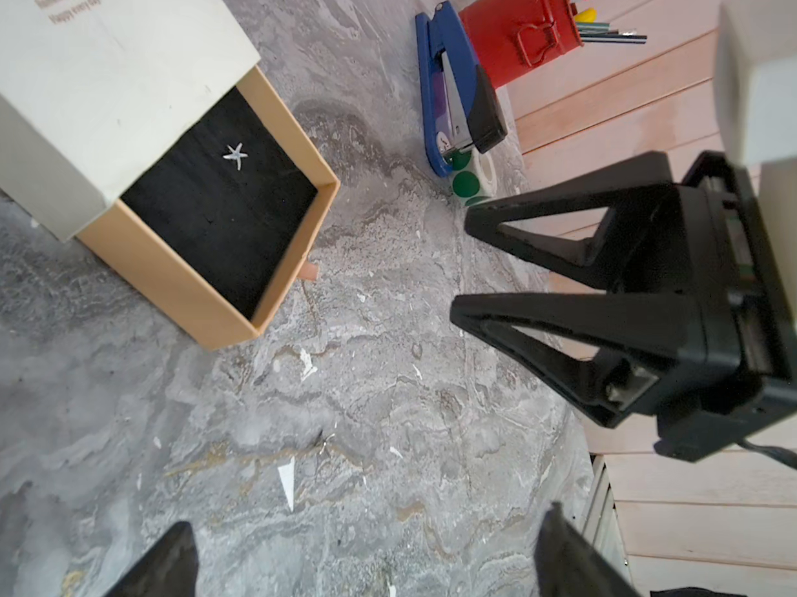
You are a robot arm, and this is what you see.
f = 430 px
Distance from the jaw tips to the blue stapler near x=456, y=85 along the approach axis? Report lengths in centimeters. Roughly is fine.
34 cm.
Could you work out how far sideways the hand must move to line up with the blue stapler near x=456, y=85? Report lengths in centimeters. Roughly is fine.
Right 8 cm.
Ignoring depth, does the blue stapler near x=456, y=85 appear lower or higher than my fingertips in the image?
Higher.
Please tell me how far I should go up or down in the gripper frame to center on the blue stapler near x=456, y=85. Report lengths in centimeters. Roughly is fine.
Up 6 cm.
